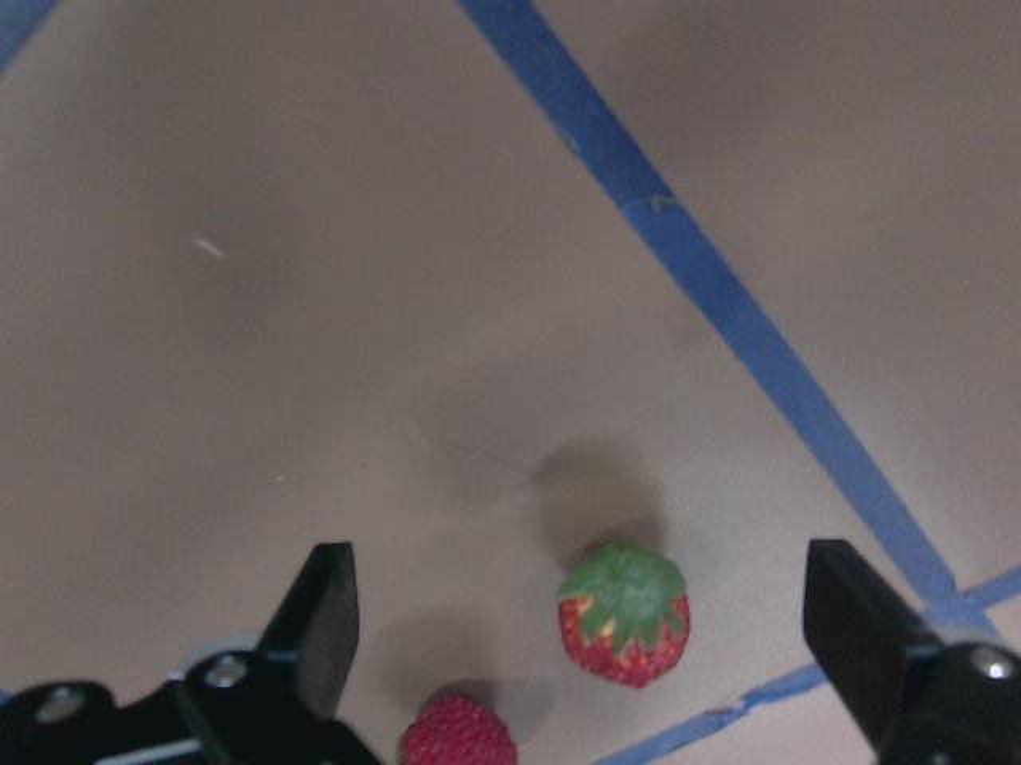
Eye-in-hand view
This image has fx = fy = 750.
Operator: The strawberry located at (626, 617) less wide than 2 cm? Return a boolean.
Robot: false
Operator: How far into the scene is the strawberry located at (626, 617), counting from the camera, in centimetres?
Robot: 16.9 cm
